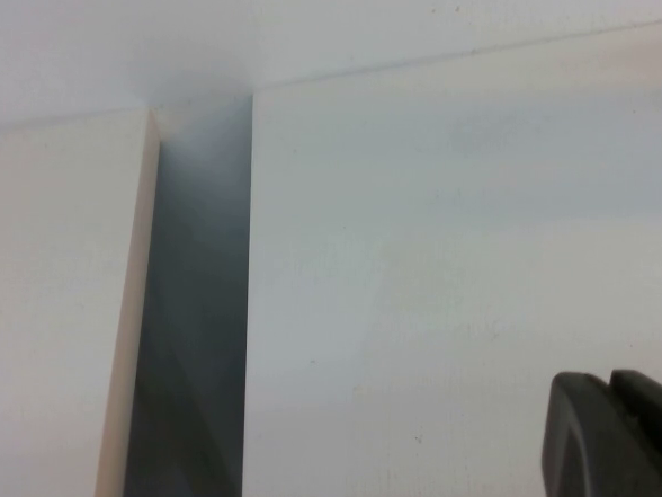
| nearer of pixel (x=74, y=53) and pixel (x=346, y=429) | Pixel (x=346, y=429) |
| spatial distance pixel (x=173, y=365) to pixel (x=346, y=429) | 55 cm |
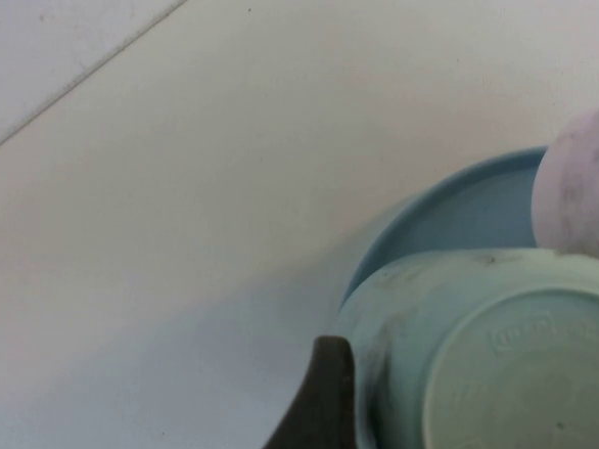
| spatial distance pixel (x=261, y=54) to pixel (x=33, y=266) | 14 cm |
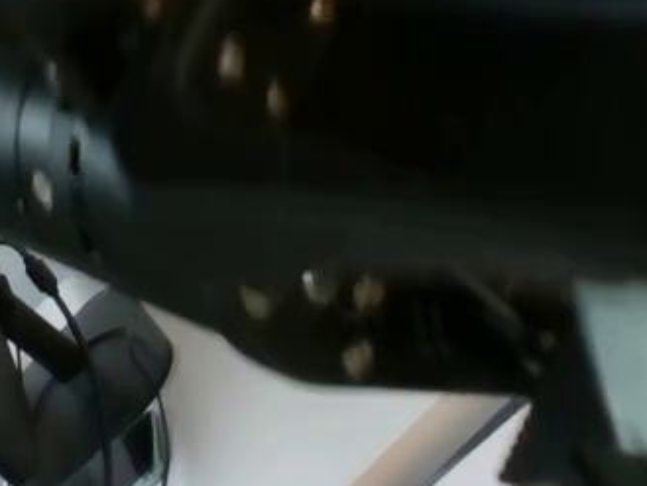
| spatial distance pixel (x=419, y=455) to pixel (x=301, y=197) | 51 cm |
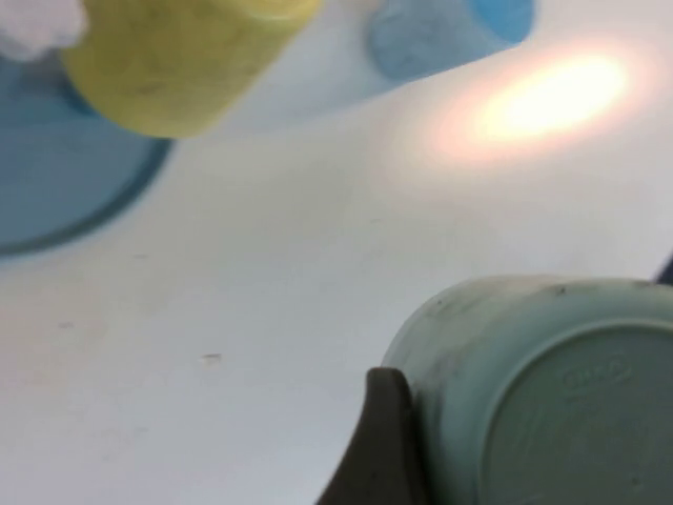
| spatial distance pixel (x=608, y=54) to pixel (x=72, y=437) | 58 cm |
